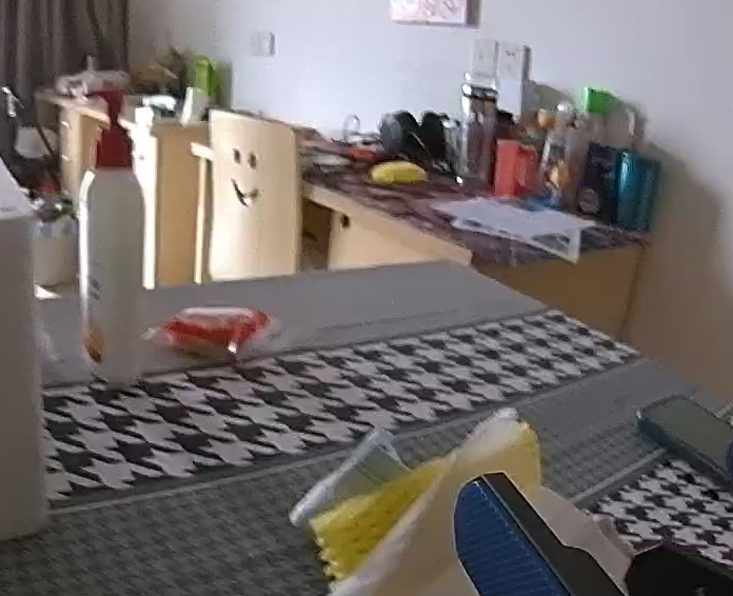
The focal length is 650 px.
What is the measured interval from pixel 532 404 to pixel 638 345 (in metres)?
0.936

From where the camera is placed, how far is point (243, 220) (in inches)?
53.42

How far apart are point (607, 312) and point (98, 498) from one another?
44.56 inches

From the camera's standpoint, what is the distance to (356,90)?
1.944m

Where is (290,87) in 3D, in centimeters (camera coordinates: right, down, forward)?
(-24.9, -74.7, 222.4)

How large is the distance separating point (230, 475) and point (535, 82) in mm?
1331

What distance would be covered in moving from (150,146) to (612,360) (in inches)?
63.32

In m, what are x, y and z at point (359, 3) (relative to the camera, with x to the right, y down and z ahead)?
(0.019, -0.896, 1.862)

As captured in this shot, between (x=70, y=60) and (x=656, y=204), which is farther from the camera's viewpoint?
(x=70, y=60)

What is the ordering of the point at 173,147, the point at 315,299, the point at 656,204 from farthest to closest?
the point at 173,147
the point at 656,204
the point at 315,299

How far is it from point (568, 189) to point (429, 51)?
0.645 meters

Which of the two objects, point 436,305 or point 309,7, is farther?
point 309,7

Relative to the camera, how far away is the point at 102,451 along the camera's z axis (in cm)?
34.4

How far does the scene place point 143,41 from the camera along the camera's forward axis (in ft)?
10.692

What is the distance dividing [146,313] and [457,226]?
58.9 cm

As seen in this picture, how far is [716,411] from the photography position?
1.690 ft

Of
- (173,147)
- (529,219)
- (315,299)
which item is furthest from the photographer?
(173,147)

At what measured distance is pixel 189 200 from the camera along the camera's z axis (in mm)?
1926

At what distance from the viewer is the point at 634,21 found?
119.9 cm

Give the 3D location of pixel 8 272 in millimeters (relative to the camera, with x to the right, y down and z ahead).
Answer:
(-133, -10, 217)

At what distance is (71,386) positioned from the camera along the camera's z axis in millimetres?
404

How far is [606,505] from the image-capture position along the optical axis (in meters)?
0.373

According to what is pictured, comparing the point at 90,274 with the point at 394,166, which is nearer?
the point at 90,274
